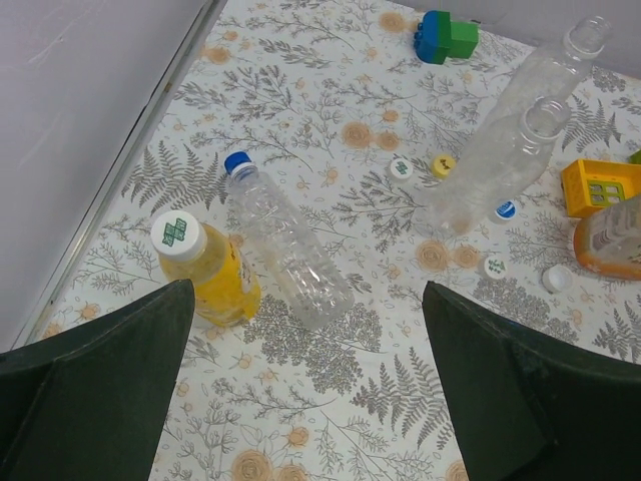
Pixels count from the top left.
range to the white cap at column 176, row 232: 23.1 centimeters
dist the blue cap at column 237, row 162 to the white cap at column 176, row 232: 22.7 centimeters
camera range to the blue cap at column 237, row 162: 44.2 centimeters
